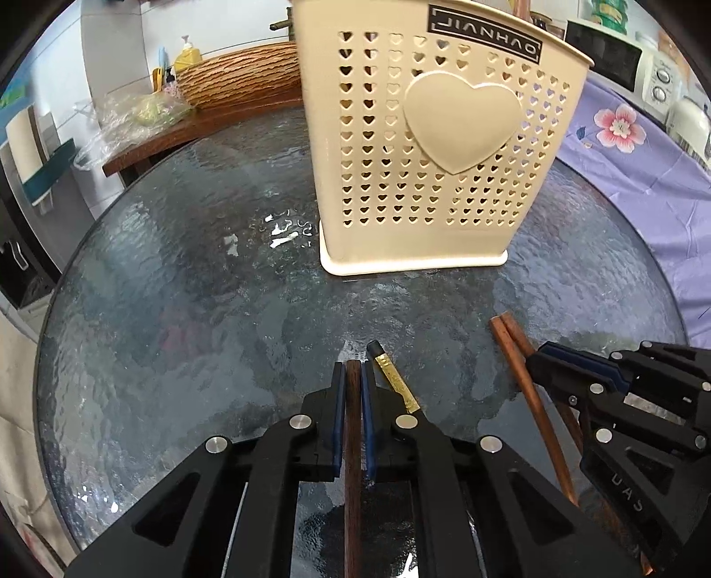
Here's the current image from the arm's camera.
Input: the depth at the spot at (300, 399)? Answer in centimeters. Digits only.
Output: 12.5
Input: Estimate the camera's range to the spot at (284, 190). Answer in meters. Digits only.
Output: 0.231
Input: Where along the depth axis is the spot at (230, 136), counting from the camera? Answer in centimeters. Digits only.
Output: 34.5
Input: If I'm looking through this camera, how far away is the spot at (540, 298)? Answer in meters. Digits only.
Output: 0.161
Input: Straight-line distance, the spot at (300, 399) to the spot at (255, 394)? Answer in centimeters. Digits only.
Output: 2.4
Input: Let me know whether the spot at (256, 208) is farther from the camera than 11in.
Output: No.
